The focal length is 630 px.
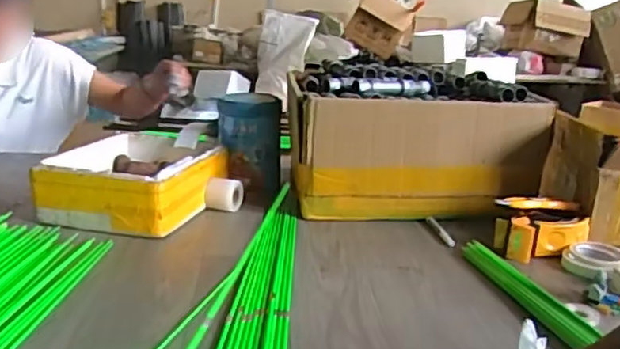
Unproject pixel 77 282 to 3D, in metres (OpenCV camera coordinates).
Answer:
(-0.309, 0.145, 0.870)

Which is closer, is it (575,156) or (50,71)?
(575,156)

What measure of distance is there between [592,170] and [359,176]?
0.394 m

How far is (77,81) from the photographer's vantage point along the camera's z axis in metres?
1.672

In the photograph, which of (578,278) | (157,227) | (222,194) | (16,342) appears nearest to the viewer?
(16,342)

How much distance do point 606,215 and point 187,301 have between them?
681 millimetres

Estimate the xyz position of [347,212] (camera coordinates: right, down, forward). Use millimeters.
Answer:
(68, 68, 1122)

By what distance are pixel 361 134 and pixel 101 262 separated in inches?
18.01

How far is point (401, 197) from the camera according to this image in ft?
3.642

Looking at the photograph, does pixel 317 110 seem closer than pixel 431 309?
No

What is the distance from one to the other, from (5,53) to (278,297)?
43.92 inches

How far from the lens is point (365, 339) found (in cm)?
75.1

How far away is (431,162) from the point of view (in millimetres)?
1096

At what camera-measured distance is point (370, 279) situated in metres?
0.907

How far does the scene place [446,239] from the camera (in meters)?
1.042

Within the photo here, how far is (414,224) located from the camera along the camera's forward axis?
1117mm

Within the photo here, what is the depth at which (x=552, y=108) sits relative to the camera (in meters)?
1.075

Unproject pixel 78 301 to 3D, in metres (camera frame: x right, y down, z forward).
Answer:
(-0.288, 0.160, 0.813)

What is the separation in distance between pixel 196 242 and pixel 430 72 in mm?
557

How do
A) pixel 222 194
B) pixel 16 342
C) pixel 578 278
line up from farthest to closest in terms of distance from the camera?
pixel 222 194
pixel 578 278
pixel 16 342

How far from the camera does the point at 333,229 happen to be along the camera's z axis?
110.4 centimetres

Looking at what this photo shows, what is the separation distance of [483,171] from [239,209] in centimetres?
45.1

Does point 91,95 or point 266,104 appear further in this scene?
point 91,95
